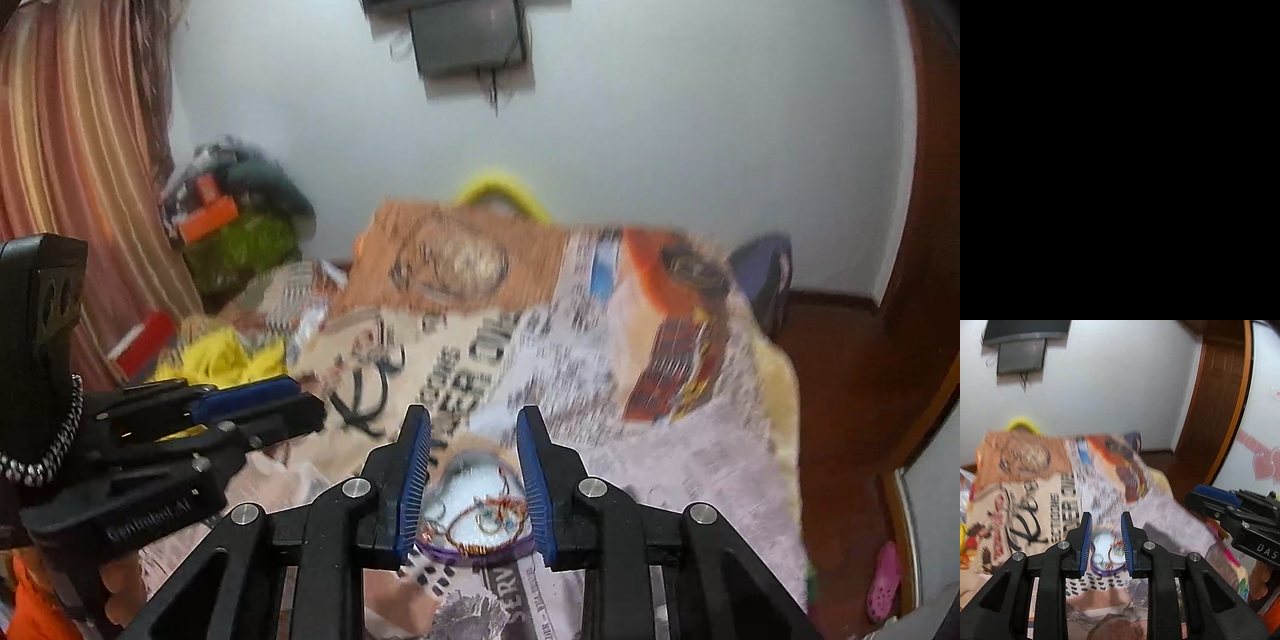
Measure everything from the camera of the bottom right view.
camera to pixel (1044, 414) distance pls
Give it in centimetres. It's 113.7 cm away.
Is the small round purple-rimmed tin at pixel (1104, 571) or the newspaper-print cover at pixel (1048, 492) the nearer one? Pretty sure it's the small round purple-rimmed tin.
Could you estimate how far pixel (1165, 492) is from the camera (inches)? The camera is 22.6 in from pixel (1165, 492).
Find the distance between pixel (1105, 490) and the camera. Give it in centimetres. 44.0 cm.
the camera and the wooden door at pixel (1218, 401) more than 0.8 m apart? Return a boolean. true
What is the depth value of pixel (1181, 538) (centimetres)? It's roughly 34.6 cm from the lens.
